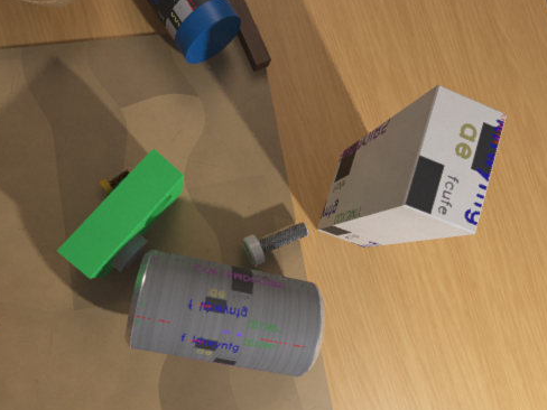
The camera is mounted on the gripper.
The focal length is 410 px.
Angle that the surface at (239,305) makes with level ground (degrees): 16
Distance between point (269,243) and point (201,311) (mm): 86
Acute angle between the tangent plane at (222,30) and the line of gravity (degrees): 0
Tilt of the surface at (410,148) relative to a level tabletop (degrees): 90
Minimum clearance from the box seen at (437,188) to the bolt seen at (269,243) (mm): 13
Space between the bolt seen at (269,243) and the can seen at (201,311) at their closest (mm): 8
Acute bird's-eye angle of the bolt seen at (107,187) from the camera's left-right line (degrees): 37
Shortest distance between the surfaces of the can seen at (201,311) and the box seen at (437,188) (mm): 45
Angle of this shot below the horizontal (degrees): 73
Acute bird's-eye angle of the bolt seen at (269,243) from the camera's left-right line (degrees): 23
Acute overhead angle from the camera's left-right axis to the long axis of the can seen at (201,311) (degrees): 11
